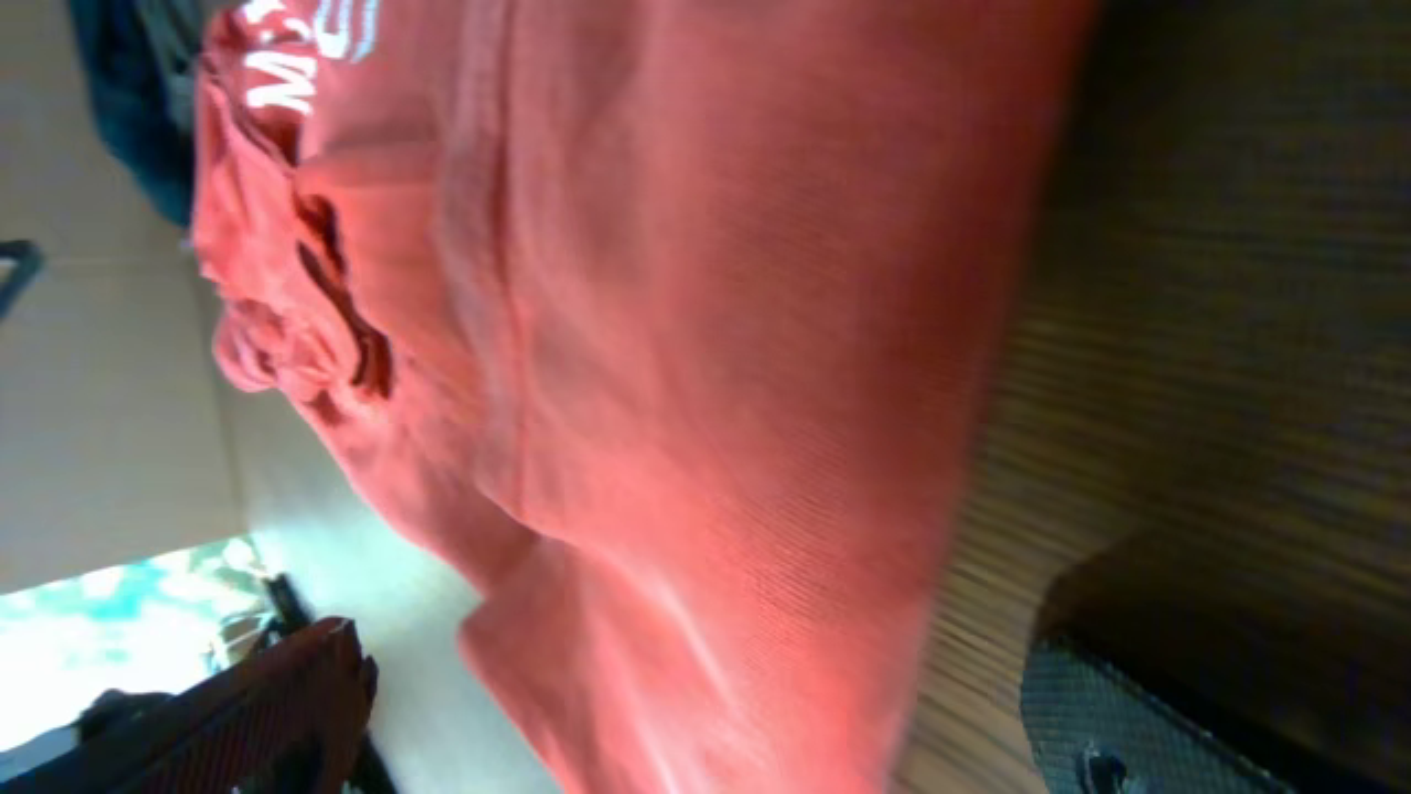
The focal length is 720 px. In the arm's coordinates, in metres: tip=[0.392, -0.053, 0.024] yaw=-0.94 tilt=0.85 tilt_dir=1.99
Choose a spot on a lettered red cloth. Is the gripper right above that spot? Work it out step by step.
Lettered red cloth: pixel (609, 232)
Spot straight below the gripper: (786, 609)
Error right in the picture ~ -0.033 m
Error up in the picture ~ 0.054 m
Picture right, in the arm's axes = (cos(yaw), sin(yaw)) = (cos(-0.94), sin(-0.94)) = (0.590, -0.808)
Picture up, in the arm's axes = (-sin(yaw), cos(yaw)) = (0.808, 0.590)
Move = error right * picture right + error up * picture up = -0.033 * (0.590, -0.808) + 0.054 * (0.808, 0.590) = (0.024, 0.059) m
Goal = tip + move = (0.392, -0.053) + (0.024, 0.059) = (0.416, 0.006) m
Distance to move = sqrt(0.024**2 + 0.059**2) = 0.064 m
Lined up (within 0.02 m)? 0.064 >= 0.02, so no
